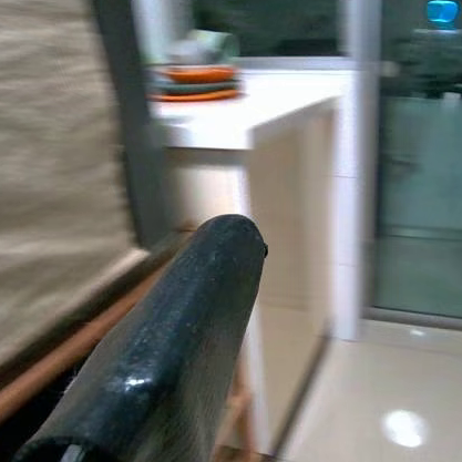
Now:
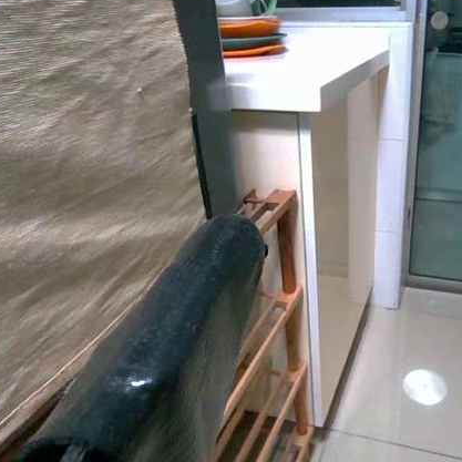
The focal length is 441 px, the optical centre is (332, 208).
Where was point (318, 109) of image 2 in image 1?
[250, 146]
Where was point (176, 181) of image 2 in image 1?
[98, 207]
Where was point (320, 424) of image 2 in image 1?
[269, 453]
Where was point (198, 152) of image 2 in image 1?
[128, 183]
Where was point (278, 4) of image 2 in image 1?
[240, 54]
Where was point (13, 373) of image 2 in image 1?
out of view
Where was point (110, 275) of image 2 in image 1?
[25, 285]
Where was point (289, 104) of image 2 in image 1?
[226, 143]
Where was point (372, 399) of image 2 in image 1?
[327, 429]
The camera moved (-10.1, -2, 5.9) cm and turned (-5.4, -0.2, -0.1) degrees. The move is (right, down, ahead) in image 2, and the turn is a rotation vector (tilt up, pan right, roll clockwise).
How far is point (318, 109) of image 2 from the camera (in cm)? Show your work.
Same point in image 1: (250, 146)
Lens distortion: small
With the camera's turn undone = (250, 146) rotated by (5.4, 0.2, 0.1) degrees = (250, 103)
Parallax in x = 250 - 318 = -68 px
Pixels from centre = 250 - 332 = -82 px
Depth = (focal length * move right - pixels from centre * move ahead) / parallax = (441 * (-10.1) - (-82) * 5.9) / (-68) = (-4454.1 - (-483.8)) / (-68) = -3970.3 / (-68) = 58.4 cm
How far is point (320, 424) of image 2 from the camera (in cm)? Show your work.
Same point in image 1: (269, 453)
Lens distortion: small
With the camera's turn undone = (269, 453) rotated by (5.4, 0.2, 0.1) degrees = (273, 401)
Parallax in x = 273 - 320 = -47 px
Pixels from centre = 273 - 332 = -59 px
Depth = (focal length * move right - pixels from centre * move ahead) / parallax = (441 * (-10.1) - (-59) * 5.9) / (-47) = (-4454.1 - (-348.1)) / (-47) = -4106 / (-47) = 87.4 cm
